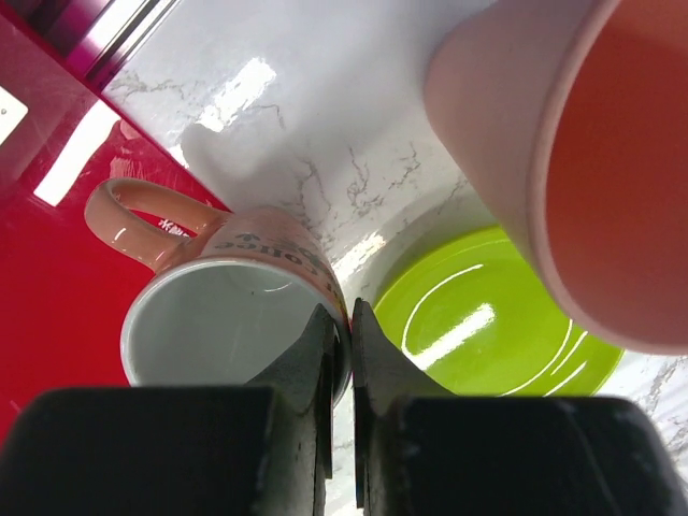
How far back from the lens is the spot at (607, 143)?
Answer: approximately 5.8 inches
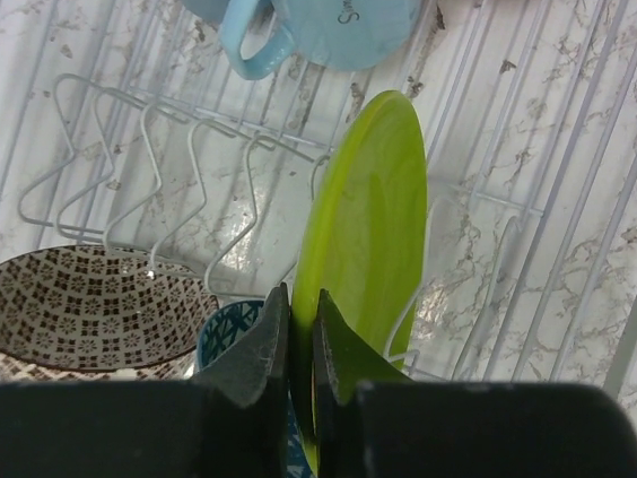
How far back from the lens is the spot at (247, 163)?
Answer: approximately 11.6 inches
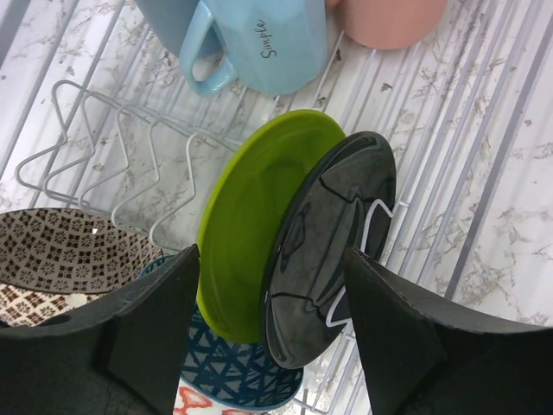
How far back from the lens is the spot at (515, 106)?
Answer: approximately 10.9 inches
